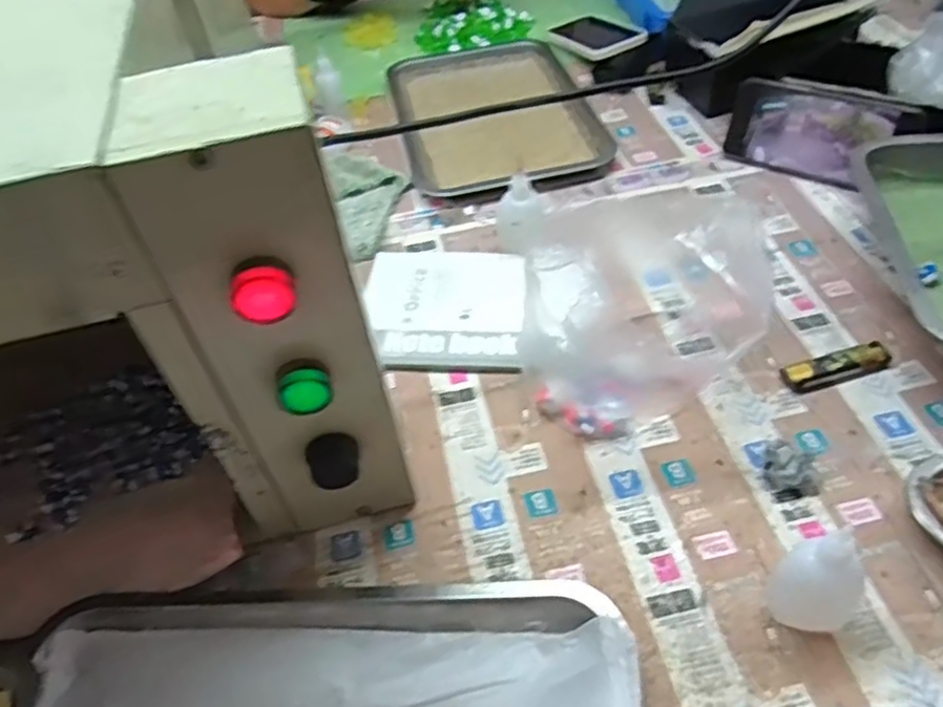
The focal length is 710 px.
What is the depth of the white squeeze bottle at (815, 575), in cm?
37.7
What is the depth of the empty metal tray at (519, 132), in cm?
79.6
